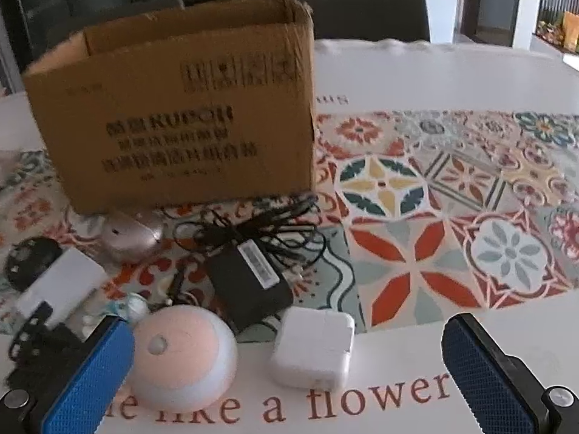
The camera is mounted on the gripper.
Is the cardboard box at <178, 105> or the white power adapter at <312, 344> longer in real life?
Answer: the cardboard box
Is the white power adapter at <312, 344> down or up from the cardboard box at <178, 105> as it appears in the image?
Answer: down
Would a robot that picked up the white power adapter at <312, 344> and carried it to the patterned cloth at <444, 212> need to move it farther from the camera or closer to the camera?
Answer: farther
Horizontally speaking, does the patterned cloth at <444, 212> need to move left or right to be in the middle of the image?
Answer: left
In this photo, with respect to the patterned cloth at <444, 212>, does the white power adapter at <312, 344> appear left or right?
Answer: left
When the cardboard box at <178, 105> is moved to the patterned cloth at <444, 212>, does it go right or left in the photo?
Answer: right
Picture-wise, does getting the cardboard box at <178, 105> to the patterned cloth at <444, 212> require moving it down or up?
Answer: down
